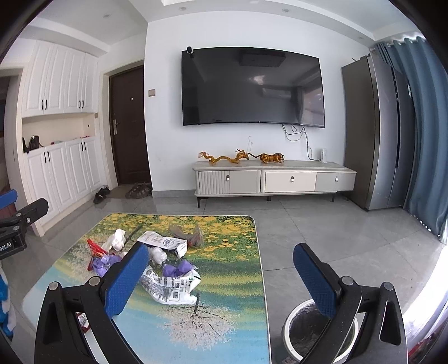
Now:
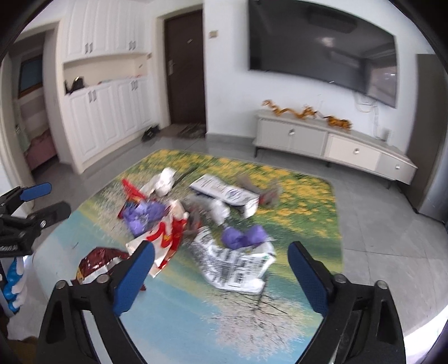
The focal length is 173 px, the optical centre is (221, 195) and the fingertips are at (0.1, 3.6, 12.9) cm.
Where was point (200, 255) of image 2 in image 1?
[147, 282]
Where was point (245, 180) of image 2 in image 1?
[176, 231]
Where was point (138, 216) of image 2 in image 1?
[103, 265]
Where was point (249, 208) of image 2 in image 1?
[180, 250]
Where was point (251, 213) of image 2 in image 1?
[182, 253]
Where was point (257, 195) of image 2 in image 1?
[185, 240]
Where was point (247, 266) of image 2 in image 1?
[180, 286]
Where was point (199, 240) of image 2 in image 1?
[145, 273]
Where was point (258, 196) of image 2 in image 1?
[186, 241]
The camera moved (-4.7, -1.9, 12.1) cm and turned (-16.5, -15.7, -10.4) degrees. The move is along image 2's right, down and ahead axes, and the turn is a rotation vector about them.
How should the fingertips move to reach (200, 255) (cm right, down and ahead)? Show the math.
Match in image 1: (147, 282)
Lens distortion: too large to triangulate
Depth by eye ≈ 20.5 cm
Right of the camera ≈ -2.5 cm
Down from the camera ≈ 7.6 cm
Offset = (right, down, depth) − fingertips = (-2.5, 7.6, 20.5) − (0.1, 3.6, 12.9) = (-2.6, 4.0, 7.6) cm
Between the fingers? no
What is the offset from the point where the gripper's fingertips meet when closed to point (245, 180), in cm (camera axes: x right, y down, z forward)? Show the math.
Match in image 1: (176, 231)
Lens distortion: too large to triangulate
Depth by eye ≈ 34.0 cm
Right of the camera ≈ 4.8 cm
Down from the camera ≈ -2.8 cm
Offset = (right, down, depth) − fingertips = (4.8, -2.8, 34.0) − (0.1, 3.6, 12.9) = (4.7, -6.4, 21.1) cm
Between the fingers? no
